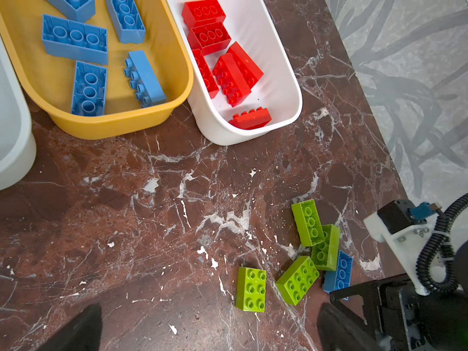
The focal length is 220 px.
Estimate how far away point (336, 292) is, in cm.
29.2
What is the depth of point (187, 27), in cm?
34.0
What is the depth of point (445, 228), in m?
0.215
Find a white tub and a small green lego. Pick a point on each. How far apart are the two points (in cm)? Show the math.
White tub: at (276, 93), depth: about 35.2 cm
Small green lego: at (252, 277), depth: about 27.8 cm
Difference in the image plane: about 25.7 cm
Depth difference = 35.2 - 27.8 = 7.4 cm
Distance = sqrt(difference in the image plane^2 + depth difference^2) = sqrt(25.7^2 + 7.4^2) = 26.7 cm
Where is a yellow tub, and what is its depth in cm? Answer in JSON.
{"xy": [45, 73], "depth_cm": 24.4}
